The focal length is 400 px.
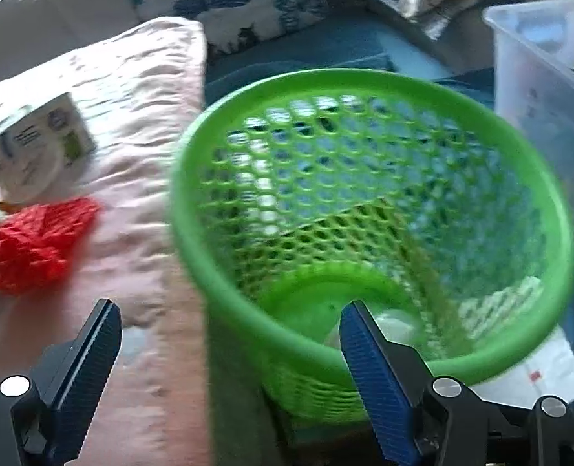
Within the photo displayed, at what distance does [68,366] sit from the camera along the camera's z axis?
80 mm

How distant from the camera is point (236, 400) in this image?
0.759ft

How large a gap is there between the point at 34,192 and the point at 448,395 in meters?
0.316

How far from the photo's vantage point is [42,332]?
21.5 centimetres

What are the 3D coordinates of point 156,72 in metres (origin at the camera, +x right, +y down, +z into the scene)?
(-0.148, -0.185, 0.415)

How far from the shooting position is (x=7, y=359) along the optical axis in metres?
0.204

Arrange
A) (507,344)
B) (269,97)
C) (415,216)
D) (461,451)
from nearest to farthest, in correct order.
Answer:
(461,451) → (507,344) → (269,97) → (415,216)

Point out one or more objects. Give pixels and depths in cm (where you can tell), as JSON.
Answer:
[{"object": "carton", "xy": [36, 152], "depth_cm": 29.3}, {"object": "red net bag", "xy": [39, 233]}, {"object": "green mesh basket", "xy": [375, 97]}]

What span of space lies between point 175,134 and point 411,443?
12.27 inches

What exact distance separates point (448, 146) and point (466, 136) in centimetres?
2.1

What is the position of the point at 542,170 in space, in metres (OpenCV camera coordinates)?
(0.187, -0.040, 0.244)

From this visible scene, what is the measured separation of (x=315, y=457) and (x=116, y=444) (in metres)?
0.313

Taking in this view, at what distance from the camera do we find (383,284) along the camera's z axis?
456mm

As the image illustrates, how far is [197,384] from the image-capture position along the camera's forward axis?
0.187 metres

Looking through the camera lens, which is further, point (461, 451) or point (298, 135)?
point (298, 135)

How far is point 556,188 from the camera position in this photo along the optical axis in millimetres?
232

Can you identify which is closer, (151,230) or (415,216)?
(151,230)

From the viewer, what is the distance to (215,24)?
1.064 metres
